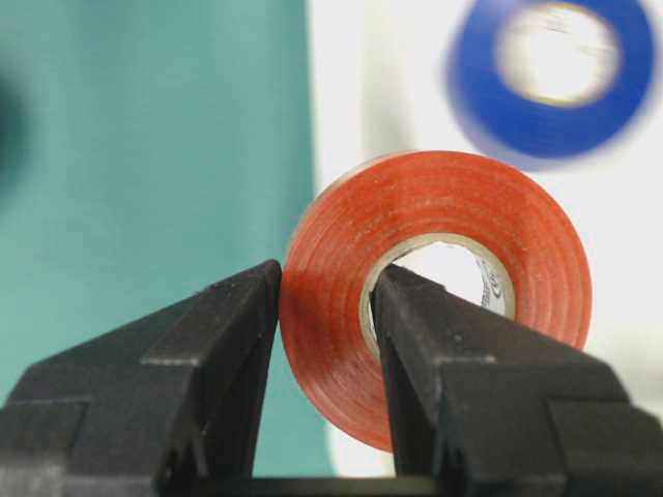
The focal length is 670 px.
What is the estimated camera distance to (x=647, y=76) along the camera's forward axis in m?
0.23

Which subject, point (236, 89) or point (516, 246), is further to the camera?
point (236, 89)

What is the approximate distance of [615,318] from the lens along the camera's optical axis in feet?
0.78

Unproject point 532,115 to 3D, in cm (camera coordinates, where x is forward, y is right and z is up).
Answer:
(22.1, 6.8, 4.7)

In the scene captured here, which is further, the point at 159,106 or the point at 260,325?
the point at 159,106

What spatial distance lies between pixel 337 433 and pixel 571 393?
156 mm

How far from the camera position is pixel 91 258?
22.9cm

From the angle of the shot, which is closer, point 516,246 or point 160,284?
point 516,246

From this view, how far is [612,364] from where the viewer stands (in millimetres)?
236

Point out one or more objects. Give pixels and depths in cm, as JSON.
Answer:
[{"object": "red tape roll", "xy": [466, 202], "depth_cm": 14.9}]

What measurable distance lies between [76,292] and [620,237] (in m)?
0.19

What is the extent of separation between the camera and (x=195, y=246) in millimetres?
232

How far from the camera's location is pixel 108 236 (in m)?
0.23

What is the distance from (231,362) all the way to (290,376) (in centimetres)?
11.6

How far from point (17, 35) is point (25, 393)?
19.5 centimetres

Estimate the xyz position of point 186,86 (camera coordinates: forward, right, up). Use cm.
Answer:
(23.7, -4.9, 6.0)

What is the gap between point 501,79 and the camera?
0.22 metres

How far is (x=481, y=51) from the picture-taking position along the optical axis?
0.731 feet
